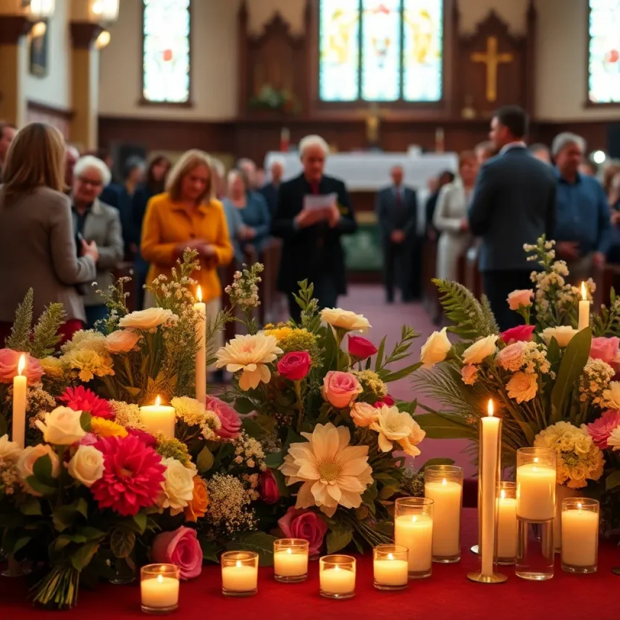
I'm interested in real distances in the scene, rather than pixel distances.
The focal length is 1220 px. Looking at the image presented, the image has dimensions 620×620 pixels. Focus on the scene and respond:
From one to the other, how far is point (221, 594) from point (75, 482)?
1.07 ft

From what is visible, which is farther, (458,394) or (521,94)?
(521,94)

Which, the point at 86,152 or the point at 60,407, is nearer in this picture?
the point at 60,407

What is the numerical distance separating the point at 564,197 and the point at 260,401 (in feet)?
16.4

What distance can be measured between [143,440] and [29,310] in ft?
1.75

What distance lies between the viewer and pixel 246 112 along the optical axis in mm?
20078

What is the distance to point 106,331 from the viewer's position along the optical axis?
272 centimetres

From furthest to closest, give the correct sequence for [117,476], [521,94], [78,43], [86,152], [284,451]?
[521,94] → [78,43] → [86,152] → [284,451] → [117,476]

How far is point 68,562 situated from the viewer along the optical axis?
202cm

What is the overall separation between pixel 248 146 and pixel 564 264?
17430 millimetres

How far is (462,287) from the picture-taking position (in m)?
2.63

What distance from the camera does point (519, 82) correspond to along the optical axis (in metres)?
20.2

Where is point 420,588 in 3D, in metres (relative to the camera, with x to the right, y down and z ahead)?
(0.19, 0.49, 2.13)

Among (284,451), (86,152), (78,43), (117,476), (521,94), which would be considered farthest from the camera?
(521,94)

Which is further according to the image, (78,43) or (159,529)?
(78,43)

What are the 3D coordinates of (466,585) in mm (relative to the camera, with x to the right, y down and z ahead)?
(276, 486, 2148)

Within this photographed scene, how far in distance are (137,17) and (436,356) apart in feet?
60.4

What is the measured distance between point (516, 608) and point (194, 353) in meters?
0.82

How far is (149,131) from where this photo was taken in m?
19.9

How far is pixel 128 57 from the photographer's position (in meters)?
19.9

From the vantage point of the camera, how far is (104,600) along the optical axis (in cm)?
206

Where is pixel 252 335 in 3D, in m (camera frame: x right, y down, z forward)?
(-0.12, 0.05, 2.51)

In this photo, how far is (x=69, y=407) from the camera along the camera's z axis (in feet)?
7.22
